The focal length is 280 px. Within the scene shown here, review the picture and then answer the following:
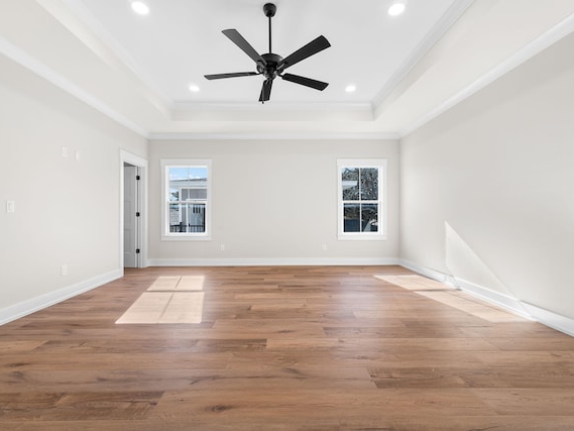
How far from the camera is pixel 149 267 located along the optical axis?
5.59 metres

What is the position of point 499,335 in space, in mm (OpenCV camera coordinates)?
(1820, 1029, 2469)

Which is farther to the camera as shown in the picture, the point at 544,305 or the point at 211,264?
the point at 211,264

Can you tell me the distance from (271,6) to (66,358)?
131 inches

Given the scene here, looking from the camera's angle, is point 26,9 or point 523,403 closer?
point 523,403

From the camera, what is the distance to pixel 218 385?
169 centimetres

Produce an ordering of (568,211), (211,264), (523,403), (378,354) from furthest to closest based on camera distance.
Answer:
(211,264) → (568,211) → (378,354) → (523,403)

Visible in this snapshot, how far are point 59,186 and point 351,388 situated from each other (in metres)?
3.82

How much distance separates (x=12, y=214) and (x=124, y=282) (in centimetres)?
198

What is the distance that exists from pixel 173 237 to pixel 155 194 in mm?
962

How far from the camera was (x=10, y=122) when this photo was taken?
2721mm

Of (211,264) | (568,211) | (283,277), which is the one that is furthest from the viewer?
(211,264)

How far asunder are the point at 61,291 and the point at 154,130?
3381 millimetres

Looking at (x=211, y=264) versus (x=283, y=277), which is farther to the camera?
(x=211, y=264)

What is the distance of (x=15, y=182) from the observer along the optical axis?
109 inches

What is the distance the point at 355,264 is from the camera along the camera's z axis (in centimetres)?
591

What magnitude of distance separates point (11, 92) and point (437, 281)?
5.87 m

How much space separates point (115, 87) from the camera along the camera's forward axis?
366cm

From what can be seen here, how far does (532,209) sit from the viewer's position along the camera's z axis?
2.87 metres

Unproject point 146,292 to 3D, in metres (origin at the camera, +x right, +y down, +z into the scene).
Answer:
(-1.92, 1.05, 3.82)

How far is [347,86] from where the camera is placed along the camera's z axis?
14.2ft

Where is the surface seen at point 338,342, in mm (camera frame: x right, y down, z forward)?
(409, 1018, 2276)

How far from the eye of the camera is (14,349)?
2.11 m
